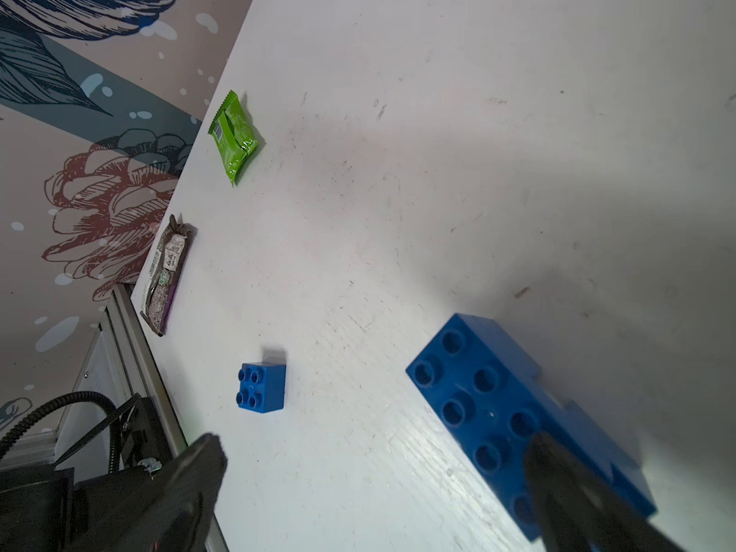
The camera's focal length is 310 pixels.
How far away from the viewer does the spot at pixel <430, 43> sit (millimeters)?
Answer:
Roughly 215 mm.
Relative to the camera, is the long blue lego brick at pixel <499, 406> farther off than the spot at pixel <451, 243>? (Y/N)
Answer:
N
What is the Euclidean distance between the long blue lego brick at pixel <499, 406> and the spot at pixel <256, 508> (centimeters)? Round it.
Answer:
Roughly 23 cm in a straight line.
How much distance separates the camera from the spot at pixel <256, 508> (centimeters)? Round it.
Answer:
Somewhere near 25 cm.
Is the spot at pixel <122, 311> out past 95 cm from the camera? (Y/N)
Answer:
N
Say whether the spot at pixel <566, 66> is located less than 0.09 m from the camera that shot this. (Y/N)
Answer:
N
